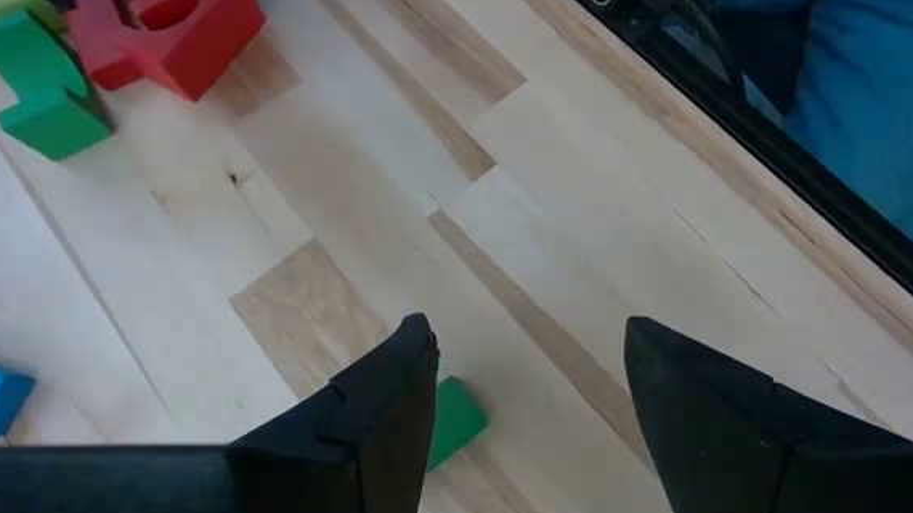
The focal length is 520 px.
**Question:** If the red arch near <175, 16> and the small green block near <450, 422> exchange spots in this image, where does the small green block near <450, 422> sit relative to the red arch near <175, 16>, left or right?
**Answer:** left

**Question:** In a mirrored, selfie-style preview of this shot, which way from the red arch near <175, 16> is the small green block near <450, 422>: right or left?
**Answer:** left

**Question:** Scanning the photo from top to bottom, do you reach the small green block near <450, 422> before the red arch near <175, 16>?
**Answer:** no

